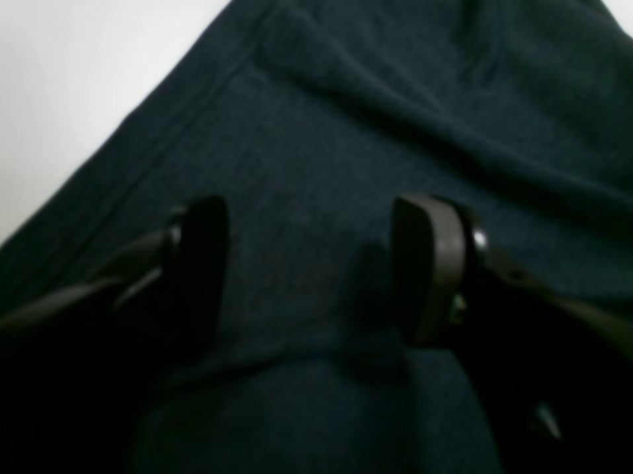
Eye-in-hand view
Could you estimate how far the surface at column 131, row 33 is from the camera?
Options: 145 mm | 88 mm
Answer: 145 mm
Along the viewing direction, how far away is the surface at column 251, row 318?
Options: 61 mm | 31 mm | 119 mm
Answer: 119 mm
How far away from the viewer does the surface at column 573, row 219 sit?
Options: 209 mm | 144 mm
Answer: 144 mm
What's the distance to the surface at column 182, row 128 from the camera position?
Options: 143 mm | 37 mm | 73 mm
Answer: 143 mm
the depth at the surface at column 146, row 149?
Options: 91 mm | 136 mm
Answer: 136 mm
